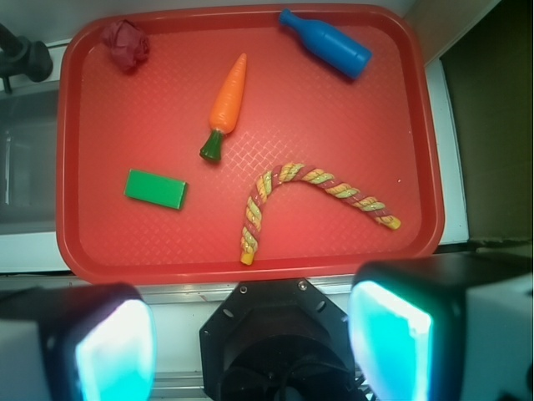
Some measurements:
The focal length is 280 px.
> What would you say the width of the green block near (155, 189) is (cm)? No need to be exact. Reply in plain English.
The span of the green block near (155, 189) from edge to edge is 3 cm.
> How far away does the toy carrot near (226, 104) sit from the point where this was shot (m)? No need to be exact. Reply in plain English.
The distance from the camera to the toy carrot near (226, 104) is 0.29 m.
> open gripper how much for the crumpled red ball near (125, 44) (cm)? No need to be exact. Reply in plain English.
The true width of the crumpled red ball near (125, 44) is 5 cm.
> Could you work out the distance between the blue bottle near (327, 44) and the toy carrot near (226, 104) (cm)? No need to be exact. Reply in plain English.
From the blue bottle near (327, 44) to the toy carrot near (226, 104) it is 13 cm.
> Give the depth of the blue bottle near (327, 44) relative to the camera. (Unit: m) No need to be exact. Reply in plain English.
The estimated depth of the blue bottle near (327, 44) from the camera is 0.29 m.
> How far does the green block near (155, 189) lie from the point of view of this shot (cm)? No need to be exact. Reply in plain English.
Along the camera's viewing axis, the green block near (155, 189) is 29 cm out.
